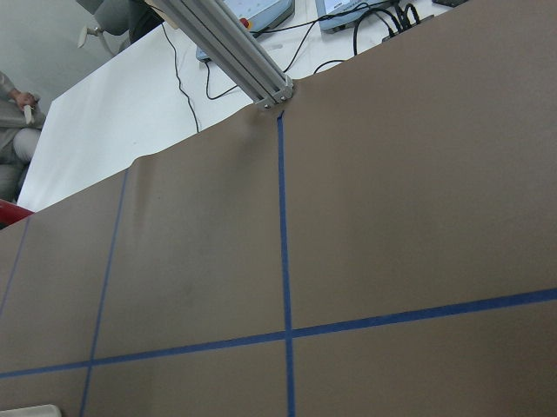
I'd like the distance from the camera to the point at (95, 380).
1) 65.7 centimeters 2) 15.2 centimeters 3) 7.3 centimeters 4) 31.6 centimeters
1)
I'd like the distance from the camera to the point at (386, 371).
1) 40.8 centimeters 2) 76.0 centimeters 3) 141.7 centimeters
1)
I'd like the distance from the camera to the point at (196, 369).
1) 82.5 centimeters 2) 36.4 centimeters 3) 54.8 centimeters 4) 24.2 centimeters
3)
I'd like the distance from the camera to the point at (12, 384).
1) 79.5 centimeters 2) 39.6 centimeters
1)
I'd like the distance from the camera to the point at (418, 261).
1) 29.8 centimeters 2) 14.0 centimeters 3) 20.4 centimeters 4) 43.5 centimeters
4)
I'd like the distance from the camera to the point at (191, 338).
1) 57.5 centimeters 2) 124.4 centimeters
1)
